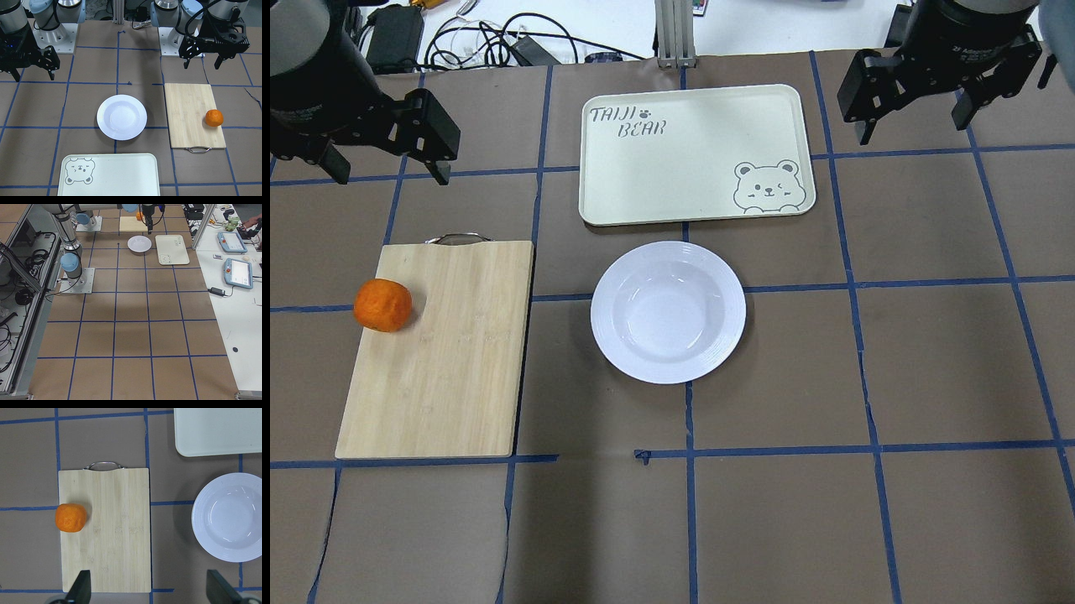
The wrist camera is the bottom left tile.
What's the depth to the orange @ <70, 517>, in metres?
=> 0.442m.
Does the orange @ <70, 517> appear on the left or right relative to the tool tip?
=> Left.
